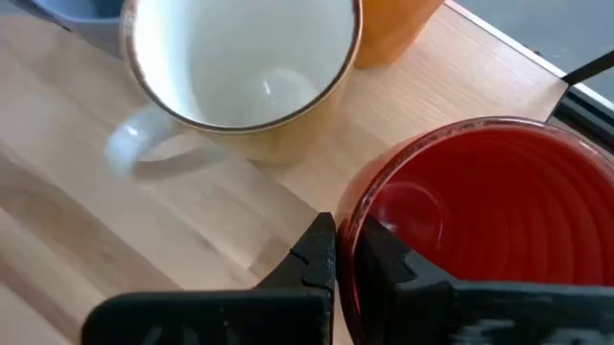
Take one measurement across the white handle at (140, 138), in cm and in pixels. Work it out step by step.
Physical span: about 1.4 cm
Edge pixels: (126, 121), (149, 149)
Span in the image = sqrt((149 - 126)^2 + (149 - 121)^2) = 36 px
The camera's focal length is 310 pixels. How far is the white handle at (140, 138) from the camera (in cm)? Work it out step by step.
Distance from the camera = focal length * physical span / span in the image = 310 * 1.4 / 36 = 12.1 cm
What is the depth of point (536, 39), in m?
1.21
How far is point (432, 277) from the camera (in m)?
0.06
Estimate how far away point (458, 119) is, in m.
0.24
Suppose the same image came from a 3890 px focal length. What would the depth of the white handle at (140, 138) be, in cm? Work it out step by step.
Distance from the camera = focal length * physical span / span in the image = 3890 * 1.4 / 36 = 151.3 cm
